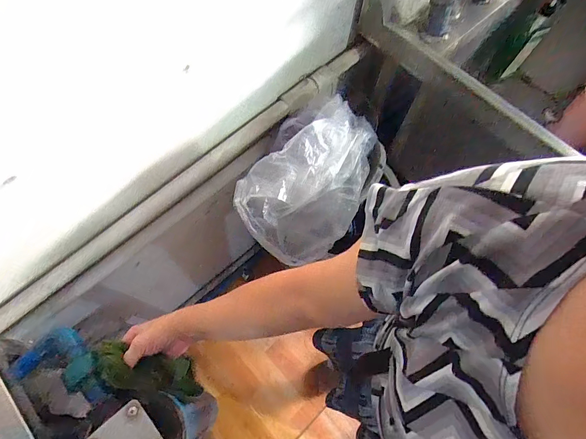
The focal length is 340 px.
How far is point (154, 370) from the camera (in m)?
0.51
